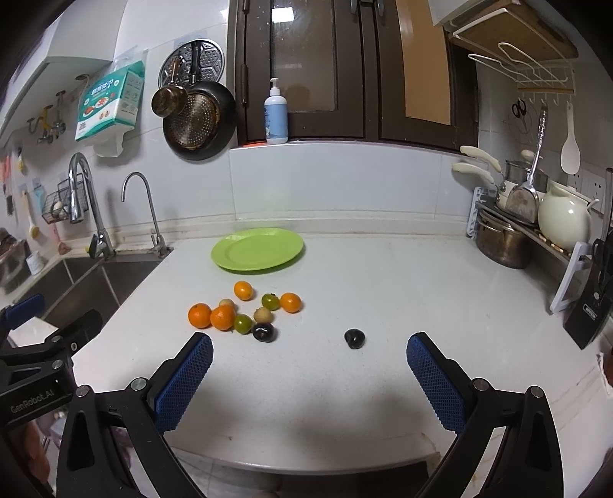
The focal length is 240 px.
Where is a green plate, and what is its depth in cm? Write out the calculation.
Location: (252, 249)
Edges: (210, 255), (303, 243)
Apparent size = √((303 - 210)² + (255 - 243)²) = 94 px
Physical size ≈ 21.7 cm
Depth = focal length · physical size / apparent size = 240 · 21.7 / 94 = 55.4 cm
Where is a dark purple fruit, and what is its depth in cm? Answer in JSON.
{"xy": [354, 338], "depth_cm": 29.4}
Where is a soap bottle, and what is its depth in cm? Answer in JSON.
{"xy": [275, 106], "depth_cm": 49.3}
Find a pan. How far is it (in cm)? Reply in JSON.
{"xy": [199, 132], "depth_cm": 48.1}
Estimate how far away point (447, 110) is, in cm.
52.1
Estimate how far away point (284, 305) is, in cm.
36.3
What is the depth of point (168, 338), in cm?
30.9
